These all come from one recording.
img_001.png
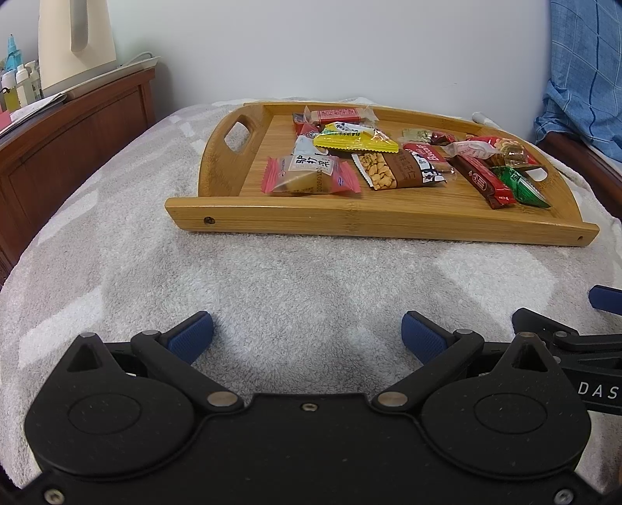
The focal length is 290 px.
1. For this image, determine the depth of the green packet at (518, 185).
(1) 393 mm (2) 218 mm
(2) 218 mm
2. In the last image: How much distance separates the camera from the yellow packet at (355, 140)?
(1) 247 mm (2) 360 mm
(1) 247 mm
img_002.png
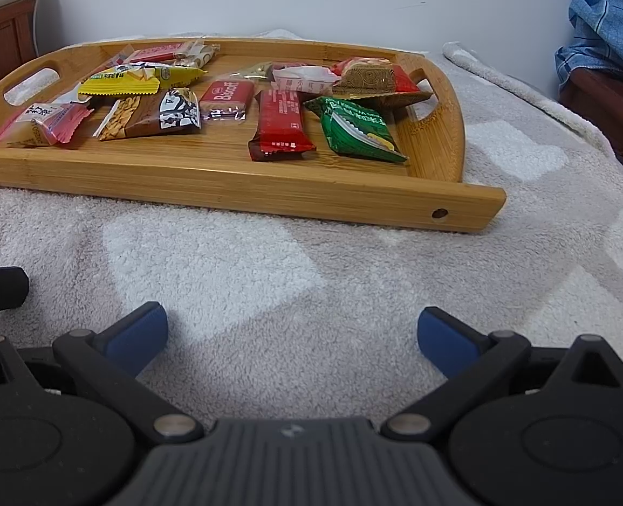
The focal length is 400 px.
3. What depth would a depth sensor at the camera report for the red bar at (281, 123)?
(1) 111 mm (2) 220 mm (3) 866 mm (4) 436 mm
(2) 220 mm
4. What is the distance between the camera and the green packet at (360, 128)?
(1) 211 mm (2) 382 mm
(1) 211 mm
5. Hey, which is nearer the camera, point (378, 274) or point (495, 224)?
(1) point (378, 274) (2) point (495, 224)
(1) point (378, 274)
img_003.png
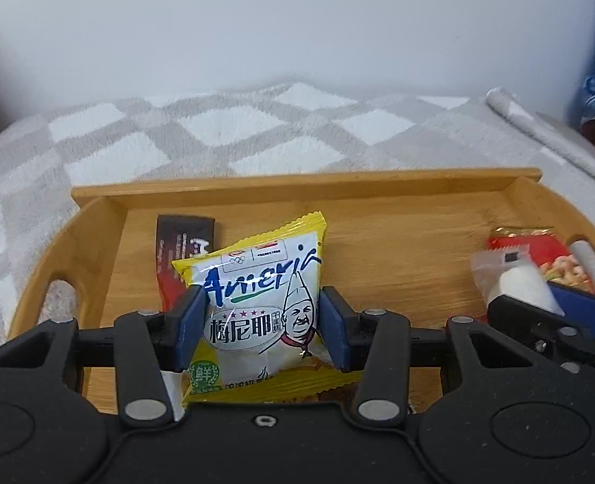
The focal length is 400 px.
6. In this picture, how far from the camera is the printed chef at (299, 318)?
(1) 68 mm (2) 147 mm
(2) 147 mm
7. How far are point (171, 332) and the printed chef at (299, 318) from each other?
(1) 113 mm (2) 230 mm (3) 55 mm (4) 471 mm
(3) 55 mm
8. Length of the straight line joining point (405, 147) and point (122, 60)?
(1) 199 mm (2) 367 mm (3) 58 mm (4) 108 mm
(2) 367 mm
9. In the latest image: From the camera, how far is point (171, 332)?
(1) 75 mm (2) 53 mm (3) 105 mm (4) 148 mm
(3) 105 mm
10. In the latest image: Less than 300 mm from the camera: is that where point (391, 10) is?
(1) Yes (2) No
(2) No
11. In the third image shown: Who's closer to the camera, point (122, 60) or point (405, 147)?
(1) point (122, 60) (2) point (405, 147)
(2) point (405, 147)
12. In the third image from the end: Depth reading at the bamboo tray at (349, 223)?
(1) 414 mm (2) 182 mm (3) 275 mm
(2) 182 mm
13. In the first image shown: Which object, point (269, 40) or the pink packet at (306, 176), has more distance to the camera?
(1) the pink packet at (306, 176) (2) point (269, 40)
(2) point (269, 40)
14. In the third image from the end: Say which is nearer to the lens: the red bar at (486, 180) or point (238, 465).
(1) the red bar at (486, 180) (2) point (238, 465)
(2) point (238, 465)
